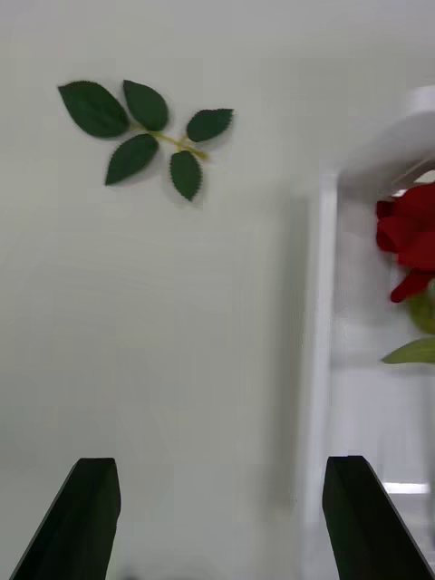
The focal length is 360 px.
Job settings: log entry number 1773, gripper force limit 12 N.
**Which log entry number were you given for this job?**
1773

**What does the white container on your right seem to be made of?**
Plastic, by the look of it

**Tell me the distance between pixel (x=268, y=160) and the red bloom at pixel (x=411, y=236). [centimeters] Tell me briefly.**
Somewhere around 13.3 cm.

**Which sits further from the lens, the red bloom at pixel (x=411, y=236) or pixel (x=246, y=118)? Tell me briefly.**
Pixel (x=246, y=118), it's more distant.

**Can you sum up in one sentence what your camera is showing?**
A sprig of dark green leaves lies on a pale surface beside a white container holding a red flower, with two dark gripper fingers at the bottom of the view.

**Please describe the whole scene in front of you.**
I'm looking down at a pale, plain surface with a small sprig of five green leaves near the top left. Along the right side is a white container with a red flower and some green leaves in it, partly cut off by the edge of the view. My two dark gripper fingers reach in from the bottom.

